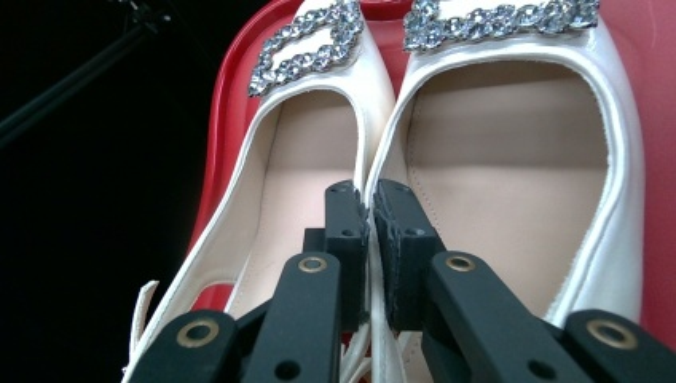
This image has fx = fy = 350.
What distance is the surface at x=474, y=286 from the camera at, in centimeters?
The camera is 6 centimeters from the surface at x=474, y=286.
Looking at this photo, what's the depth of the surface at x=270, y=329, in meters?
It's roughly 0.05 meters from the lens.
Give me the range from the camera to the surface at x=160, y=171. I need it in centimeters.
The surface at x=160, y=171 sits about 118 centimeters away.
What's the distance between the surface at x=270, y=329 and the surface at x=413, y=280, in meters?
About 0.04 meters.
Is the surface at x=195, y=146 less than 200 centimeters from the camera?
Yes
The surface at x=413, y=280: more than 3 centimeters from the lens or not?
Yes
